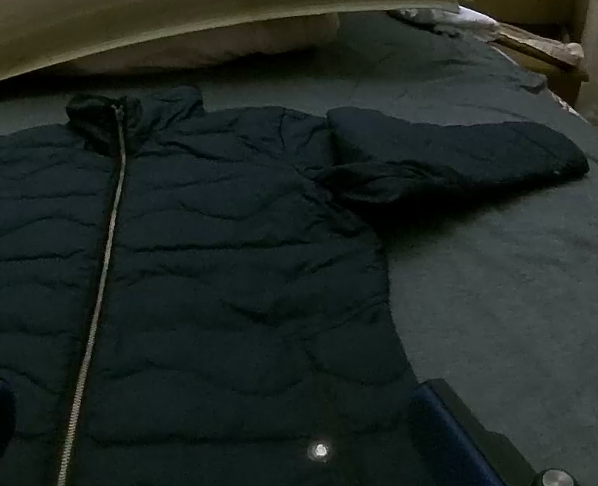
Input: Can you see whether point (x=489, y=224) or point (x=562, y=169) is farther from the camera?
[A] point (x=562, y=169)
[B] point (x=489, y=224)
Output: [A]
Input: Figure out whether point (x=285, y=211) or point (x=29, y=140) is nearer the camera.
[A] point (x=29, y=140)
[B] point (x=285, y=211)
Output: [B]
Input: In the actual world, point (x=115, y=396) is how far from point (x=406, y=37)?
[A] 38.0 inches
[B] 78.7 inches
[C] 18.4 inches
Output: [A]
